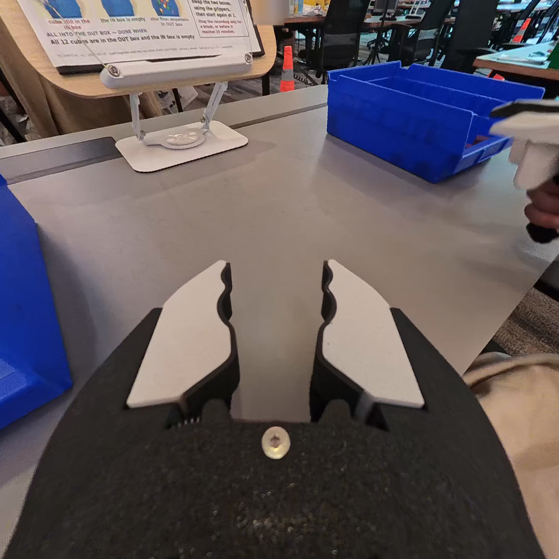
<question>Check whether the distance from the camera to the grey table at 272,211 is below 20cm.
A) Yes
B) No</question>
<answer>B)</answer>
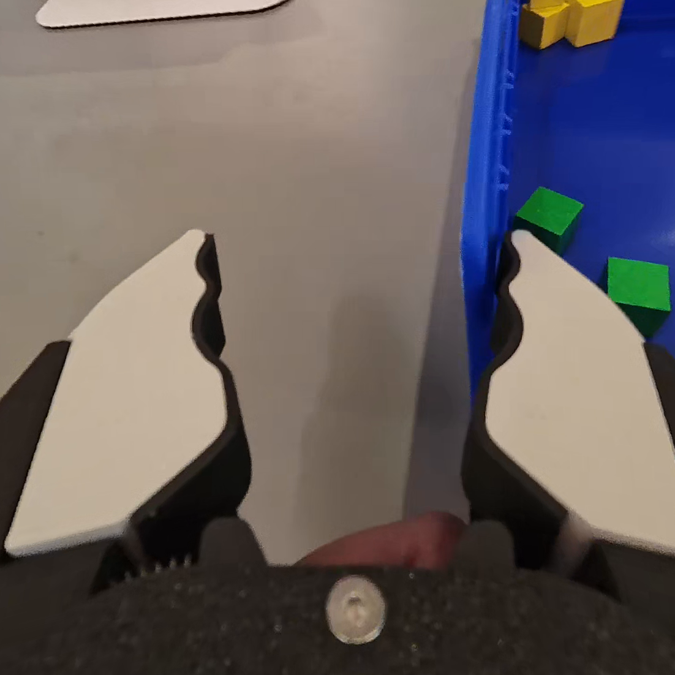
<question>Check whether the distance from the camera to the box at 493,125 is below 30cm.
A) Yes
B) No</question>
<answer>A)</answer>
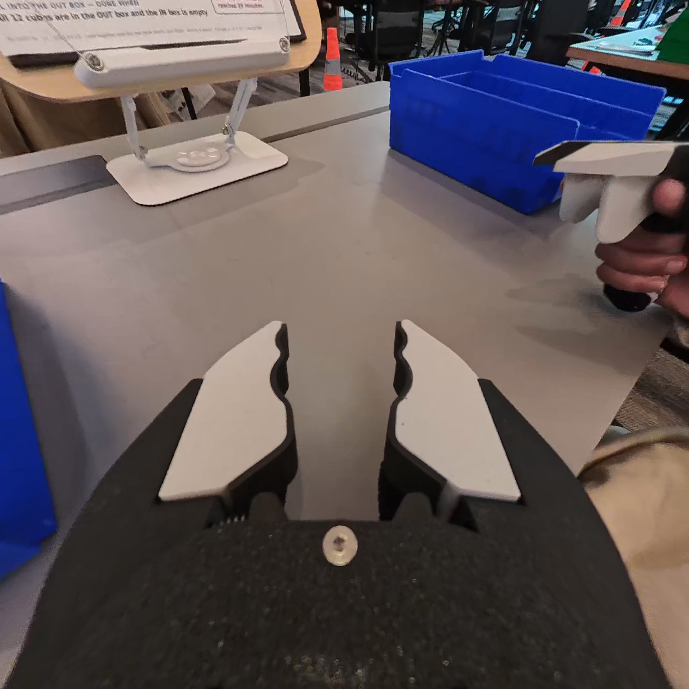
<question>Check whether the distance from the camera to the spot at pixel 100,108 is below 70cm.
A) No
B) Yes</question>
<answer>A)</answer>
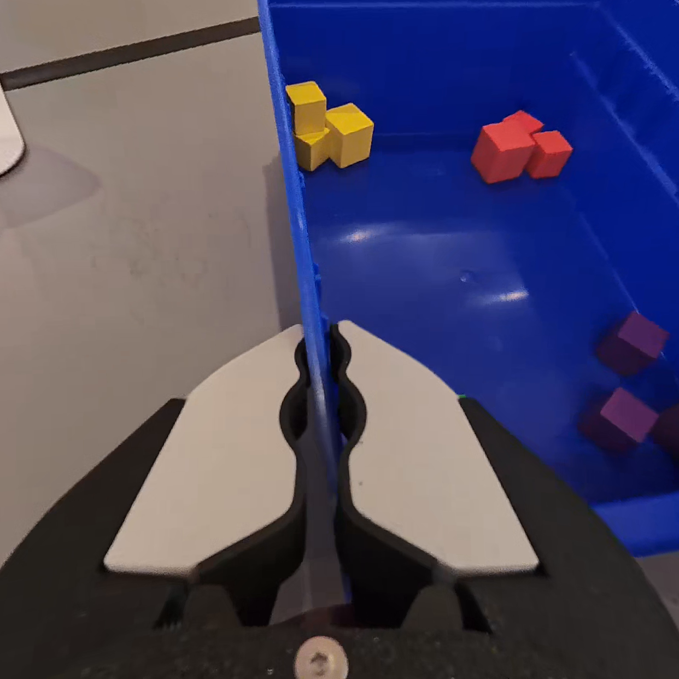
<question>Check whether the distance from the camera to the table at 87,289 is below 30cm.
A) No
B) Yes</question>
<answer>B)</answer>
